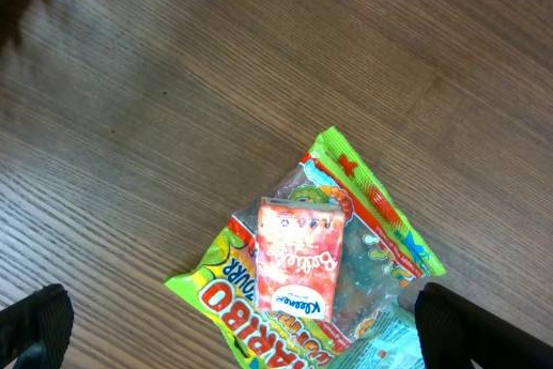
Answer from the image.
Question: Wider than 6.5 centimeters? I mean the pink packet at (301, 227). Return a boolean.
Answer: False

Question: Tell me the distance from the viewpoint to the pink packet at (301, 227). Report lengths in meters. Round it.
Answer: Approximately 0.21 meters.

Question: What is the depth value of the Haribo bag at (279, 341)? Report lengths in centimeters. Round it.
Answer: Its depth is about 25 centimeters.

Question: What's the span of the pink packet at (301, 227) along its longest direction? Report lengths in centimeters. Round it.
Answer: Estimated 7 centimeters.

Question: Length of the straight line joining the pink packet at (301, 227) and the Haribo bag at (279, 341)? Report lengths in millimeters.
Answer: Straight line: 98 millimeters.

